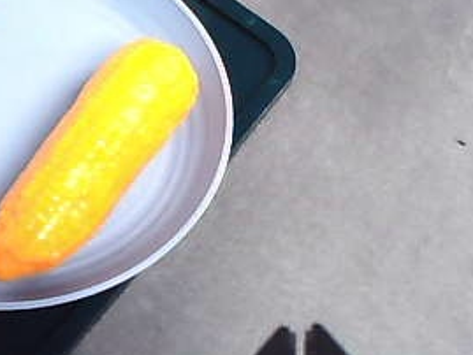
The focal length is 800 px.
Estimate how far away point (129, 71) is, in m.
0.385
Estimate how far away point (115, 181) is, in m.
0.369
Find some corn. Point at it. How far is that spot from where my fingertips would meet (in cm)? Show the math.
Where the fingertips would meet: at (308, 347), depth ≈ 12.3 cm
Corn: at (134, 102), depth ≈ 37.7 cm
Forward = object depth - fingertip depth = 37.7 - 12.3 = 25.4 cm
Right of the fingertips ≈ -8.0 cm
Down from the fingertips ≈ -5.5 cm
Distance = sqrt(forward^2 + right^2 + down^2) = sqrt(25.4^2 + (-8.0)^2 + (-5.5)^2) = 27.2 cm
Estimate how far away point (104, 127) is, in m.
0.368
